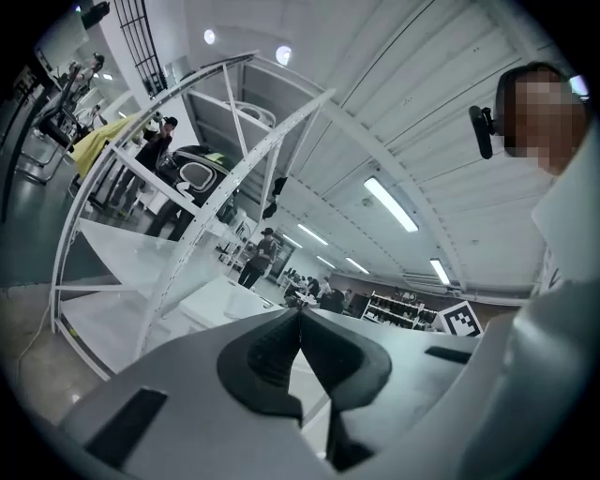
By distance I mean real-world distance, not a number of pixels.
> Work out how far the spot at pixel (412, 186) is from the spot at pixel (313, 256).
12.8 ft
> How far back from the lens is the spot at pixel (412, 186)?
5.2 ft
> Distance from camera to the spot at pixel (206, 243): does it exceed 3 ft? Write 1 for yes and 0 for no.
1
